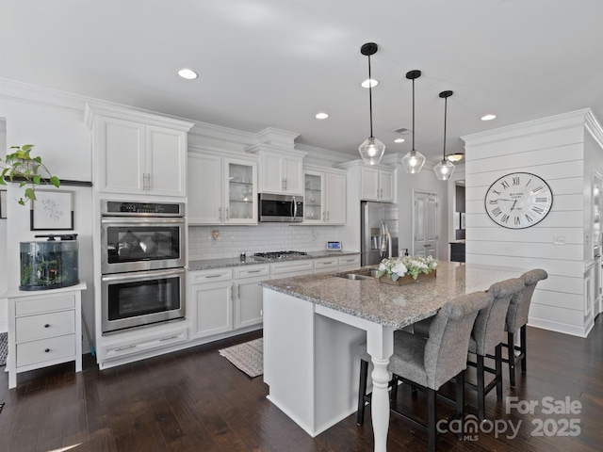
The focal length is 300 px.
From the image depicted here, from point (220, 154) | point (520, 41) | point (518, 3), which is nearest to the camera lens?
point (518, 3)

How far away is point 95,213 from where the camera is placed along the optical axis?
2.86 meters

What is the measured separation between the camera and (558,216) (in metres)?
3.76

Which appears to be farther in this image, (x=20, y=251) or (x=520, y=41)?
(x=20, y=251)

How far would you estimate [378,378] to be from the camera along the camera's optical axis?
164 cm

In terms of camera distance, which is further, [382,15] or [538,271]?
[538,271]

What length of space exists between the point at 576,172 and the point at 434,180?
2921 mm

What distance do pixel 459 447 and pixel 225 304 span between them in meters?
2.57

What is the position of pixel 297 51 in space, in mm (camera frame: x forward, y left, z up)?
(2348, 33, 1355)

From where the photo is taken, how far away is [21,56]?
2426 mm

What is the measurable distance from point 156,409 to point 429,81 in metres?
3.61

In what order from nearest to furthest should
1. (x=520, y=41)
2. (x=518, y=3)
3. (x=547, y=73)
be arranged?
(x=518, y=3)
(x=520, y=41)
(x=547, y=73)

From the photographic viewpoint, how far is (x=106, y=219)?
286 centimetres

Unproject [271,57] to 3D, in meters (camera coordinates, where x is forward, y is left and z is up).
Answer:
(2.44, 0.24, 1.35)

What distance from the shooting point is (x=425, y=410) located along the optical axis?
2.24m

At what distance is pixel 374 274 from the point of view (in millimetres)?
2996

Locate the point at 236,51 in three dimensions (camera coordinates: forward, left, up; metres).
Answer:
(2.34, 0.50, 1.35)

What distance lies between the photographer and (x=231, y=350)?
3.31 m

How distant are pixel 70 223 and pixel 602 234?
7235mm

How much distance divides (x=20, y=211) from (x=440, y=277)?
4008 millimetres

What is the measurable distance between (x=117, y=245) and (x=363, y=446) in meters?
2.67

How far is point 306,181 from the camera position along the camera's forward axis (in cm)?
488
